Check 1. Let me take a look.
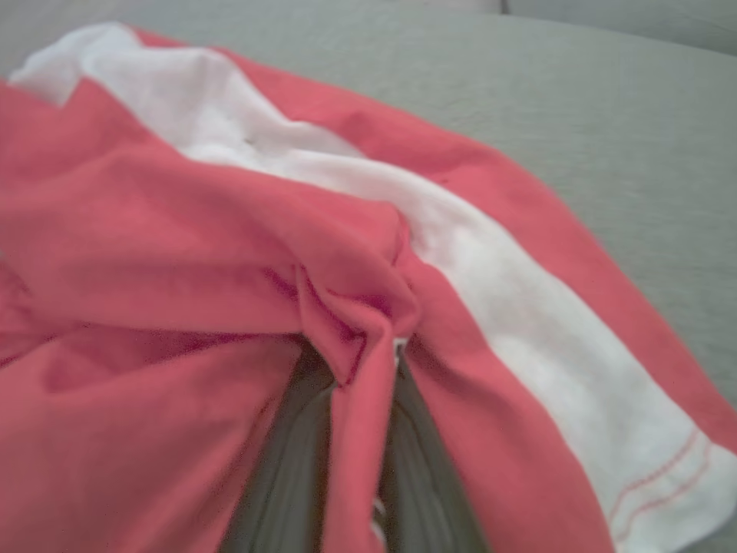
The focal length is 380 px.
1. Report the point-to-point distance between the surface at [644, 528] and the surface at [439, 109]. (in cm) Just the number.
16.8
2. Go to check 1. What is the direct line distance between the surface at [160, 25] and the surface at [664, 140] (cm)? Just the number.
27.8
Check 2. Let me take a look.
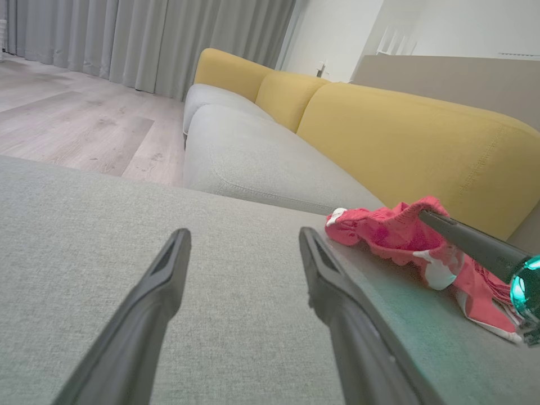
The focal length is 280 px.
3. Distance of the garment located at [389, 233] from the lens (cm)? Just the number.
36.5
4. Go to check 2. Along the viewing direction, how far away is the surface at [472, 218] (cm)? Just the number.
75.2
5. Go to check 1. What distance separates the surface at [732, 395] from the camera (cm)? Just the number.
11.3
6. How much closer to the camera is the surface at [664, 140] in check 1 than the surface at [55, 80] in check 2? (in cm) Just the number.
207.3
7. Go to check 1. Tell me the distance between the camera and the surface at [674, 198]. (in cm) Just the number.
15.7
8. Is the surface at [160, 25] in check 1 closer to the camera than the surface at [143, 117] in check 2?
yes
